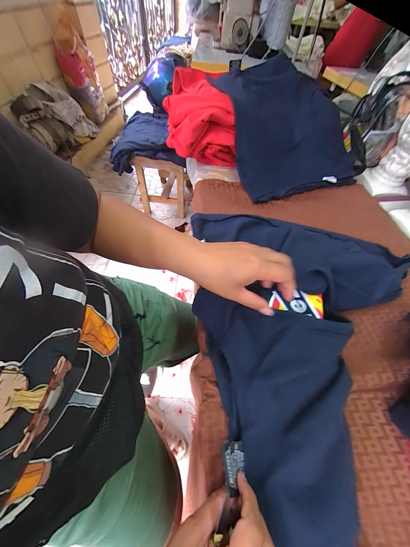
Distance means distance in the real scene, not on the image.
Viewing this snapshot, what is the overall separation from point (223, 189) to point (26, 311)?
0.46 metres

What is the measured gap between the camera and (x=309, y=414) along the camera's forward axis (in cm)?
21.7

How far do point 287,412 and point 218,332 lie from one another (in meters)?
0.12

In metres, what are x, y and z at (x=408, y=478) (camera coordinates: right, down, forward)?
(0.263, 0.266, 0.237)

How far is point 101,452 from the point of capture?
8.93 inches

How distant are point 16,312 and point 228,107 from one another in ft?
1.85

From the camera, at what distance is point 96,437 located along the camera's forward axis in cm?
22.3

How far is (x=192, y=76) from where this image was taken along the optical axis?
1.924ft

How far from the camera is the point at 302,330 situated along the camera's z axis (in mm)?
243

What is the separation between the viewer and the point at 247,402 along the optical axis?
22.8 centimetres

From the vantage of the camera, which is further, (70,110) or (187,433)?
(70,110)

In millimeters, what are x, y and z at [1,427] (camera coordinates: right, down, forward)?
(-144, 108, 129)

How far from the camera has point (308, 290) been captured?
27.4 centimetres

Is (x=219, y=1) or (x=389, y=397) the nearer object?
(x=389, y=397)

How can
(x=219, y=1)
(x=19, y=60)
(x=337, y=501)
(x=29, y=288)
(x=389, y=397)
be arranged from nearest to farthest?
(x=29, y=288), (x=337, y=501), (x=389, y=397), (x=219, y=1), (x=19, y=60)

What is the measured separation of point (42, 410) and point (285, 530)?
250 mm

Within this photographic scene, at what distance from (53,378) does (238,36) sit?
1.44 m

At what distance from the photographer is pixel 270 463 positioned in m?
0.20

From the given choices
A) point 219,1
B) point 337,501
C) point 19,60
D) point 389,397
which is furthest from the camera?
point 19,60

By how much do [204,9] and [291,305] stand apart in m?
1.74

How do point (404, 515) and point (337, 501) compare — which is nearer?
point (337, 501)

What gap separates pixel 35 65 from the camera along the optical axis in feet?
3.67

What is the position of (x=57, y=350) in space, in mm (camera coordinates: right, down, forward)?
(-135, 71, 168)
